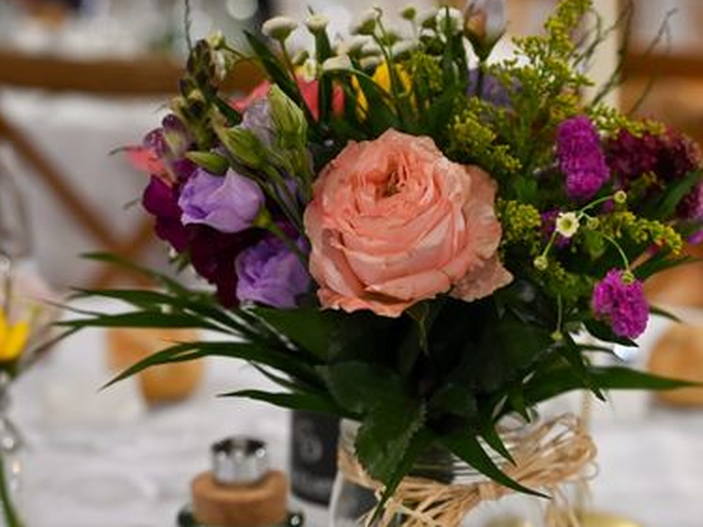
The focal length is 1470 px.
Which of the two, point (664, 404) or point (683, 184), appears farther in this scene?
point (664, 404)

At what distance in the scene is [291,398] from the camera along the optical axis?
76 centimetres

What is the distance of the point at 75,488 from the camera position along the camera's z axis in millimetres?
1177

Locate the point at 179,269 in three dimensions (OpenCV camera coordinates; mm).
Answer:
(-96, 3, 823)

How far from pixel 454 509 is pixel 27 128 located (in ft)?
6.83

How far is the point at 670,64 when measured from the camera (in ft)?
7.61

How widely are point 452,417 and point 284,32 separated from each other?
210mm

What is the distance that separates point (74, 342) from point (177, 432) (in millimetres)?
267

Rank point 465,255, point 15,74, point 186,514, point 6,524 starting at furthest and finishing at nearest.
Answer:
point 15,74, point 6,524, point 186,514, point 465,255

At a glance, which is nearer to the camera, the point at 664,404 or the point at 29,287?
the point at 29,287

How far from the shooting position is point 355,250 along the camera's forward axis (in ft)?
2.18

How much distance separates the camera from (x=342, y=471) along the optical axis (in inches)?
31.1

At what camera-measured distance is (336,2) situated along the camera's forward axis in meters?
3.65

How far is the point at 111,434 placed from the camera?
1.30 metres

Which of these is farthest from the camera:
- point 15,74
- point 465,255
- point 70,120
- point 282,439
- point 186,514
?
point 70,120

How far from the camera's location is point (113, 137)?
2.66 metres

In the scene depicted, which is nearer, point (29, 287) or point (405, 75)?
point (405, 75)

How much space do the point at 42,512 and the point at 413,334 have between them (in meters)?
0.50

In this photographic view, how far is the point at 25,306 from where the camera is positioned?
1105 millimetres

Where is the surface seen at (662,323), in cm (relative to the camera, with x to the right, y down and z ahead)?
(35, 7, 162)

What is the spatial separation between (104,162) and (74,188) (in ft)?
0.24

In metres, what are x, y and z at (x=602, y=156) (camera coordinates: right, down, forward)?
(0.12, -0.05, 0.70)

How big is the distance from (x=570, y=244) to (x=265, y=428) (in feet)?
2.15
